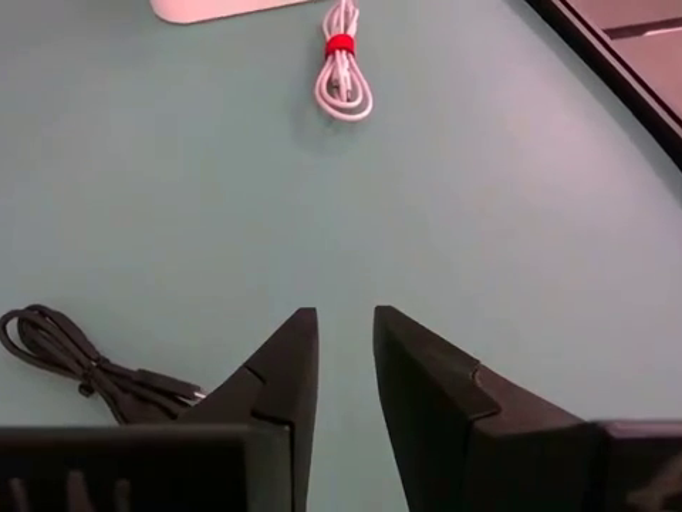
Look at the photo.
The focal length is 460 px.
For the surface at (620,97) versus the green table located at (73,169), closer to the camera is the green table located at (73,169).
For the surface at (402,249) versus the surface at (301,367), closer to the camera is the surface at (301,367).
For the surface at (529,30) versus the surface at (235,174), closer to the camera is the surface at (235,174).
Measured from the camera, the surface at (318,410) is 0.219 meters away.
The distance between the lens and the surface at (370,361) is 0.234 meters.
